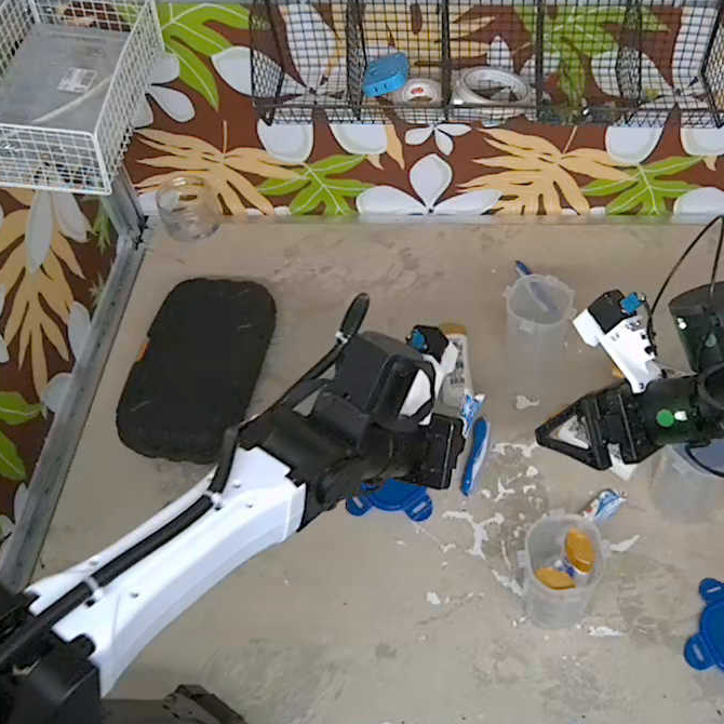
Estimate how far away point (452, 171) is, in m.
1.204
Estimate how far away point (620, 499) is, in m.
0.934
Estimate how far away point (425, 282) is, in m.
1.161
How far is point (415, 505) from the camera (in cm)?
93.2
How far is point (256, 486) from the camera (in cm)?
55.1
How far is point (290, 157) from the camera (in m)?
1.188
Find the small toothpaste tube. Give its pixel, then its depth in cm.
(607, 503), 93.1 cm
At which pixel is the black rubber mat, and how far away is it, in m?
(191, 385), 0.964 m
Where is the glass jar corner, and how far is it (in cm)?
(190, 206), 124.0 cm
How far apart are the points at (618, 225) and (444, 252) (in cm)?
27.8
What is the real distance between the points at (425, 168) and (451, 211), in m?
0.102
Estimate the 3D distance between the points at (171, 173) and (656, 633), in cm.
92.5
